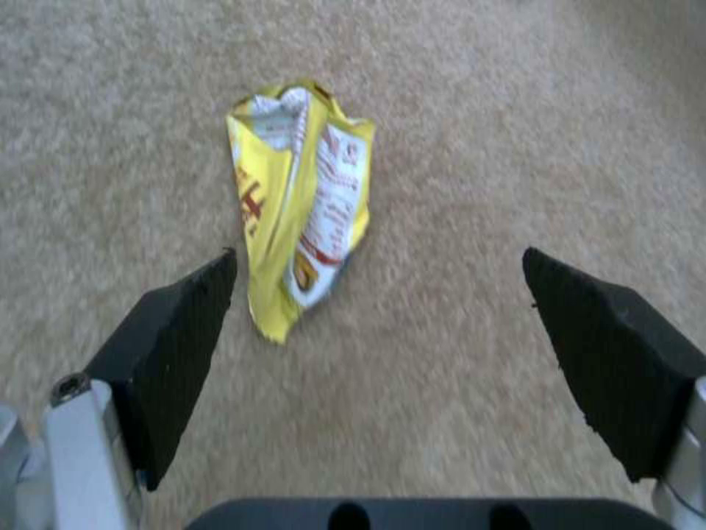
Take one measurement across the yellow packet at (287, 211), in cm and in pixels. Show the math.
Real span ≈ 6.5 cm
Edge pixels: (242, 217), (367, 201)
Span in pixels = √((367 − 242)² + (217 − 201)²) = 126 px
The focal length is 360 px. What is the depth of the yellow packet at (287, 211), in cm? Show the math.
Distance from the camera = focal length × real span ÷ span in pixels = 360 × 6.5 ÷ 126 = 18.6 cm
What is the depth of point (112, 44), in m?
0.19
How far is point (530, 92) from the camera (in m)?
0.31
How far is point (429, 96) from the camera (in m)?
0.26
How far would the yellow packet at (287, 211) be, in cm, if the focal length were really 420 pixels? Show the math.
Distance from the camera = focal length × real span ÷ span in pixels = 420 × 6.5 ÷ 126 = 21.7 cm
